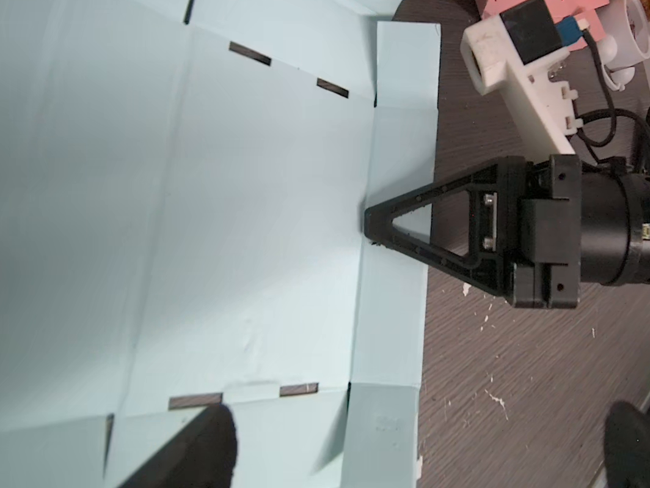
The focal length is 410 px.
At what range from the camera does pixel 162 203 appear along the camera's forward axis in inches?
7.39

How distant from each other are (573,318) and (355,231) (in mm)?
245

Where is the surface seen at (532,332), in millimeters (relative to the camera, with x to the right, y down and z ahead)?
(167, 66, 310)

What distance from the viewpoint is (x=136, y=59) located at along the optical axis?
186mm

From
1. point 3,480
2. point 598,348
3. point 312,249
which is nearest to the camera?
point 3,480

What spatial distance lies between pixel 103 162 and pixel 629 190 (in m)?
0.235

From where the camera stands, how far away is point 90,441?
0.570 ft

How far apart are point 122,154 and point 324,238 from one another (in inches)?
3.70

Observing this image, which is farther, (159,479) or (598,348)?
(598,348)

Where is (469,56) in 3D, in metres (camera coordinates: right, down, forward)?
(0.076, -0.092, 0.196)

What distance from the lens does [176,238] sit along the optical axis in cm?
18.9

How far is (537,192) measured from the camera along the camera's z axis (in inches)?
7.06

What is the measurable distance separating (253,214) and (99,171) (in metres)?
0.060

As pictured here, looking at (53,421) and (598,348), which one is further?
(598,348)

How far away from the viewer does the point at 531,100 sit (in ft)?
0.603

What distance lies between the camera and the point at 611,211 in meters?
0.176

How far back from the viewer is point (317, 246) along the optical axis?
0.720ft

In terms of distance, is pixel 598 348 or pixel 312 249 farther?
pixel 598 348

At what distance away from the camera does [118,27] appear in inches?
7.23

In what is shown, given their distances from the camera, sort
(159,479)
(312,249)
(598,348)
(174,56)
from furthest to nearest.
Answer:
(598,348), (312,249), (174,56), (159,479)

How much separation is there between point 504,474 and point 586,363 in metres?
0.138

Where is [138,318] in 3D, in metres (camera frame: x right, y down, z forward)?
(-0.068, 0.025, 0.182)

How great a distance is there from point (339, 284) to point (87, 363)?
0.347 feet
